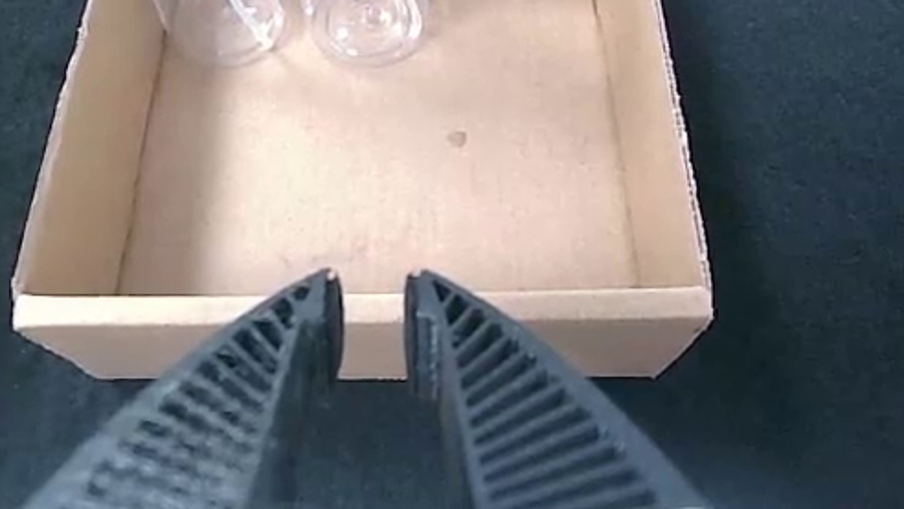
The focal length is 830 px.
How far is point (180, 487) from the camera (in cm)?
8.9
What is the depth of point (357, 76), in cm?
27.8
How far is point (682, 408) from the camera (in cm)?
22.6
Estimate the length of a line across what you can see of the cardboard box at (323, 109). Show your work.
Real size ≈ 16.5 cm
Endpoints: (58, 111), (679, 107)
Size in the image = √((679 − 58)² + (111 − 107)²) = 621 px
